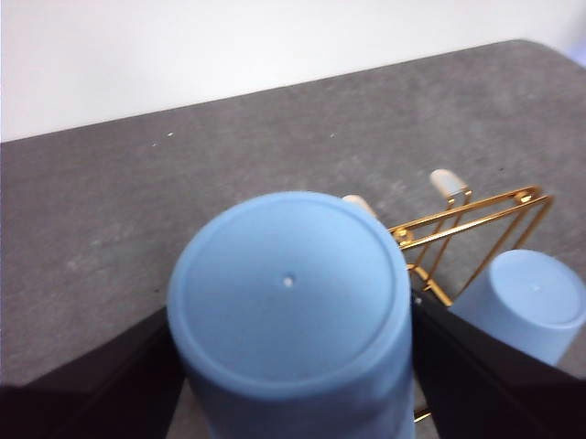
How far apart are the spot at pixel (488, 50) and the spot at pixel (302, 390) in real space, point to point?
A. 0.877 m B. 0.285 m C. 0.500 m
A.
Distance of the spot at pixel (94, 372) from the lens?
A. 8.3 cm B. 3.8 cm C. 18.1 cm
A.
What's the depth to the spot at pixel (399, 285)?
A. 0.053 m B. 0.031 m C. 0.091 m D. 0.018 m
C.
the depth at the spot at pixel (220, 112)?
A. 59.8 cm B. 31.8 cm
A.
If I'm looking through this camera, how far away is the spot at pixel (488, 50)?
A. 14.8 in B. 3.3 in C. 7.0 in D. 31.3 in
D.
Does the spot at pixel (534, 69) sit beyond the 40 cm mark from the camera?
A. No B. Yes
B.
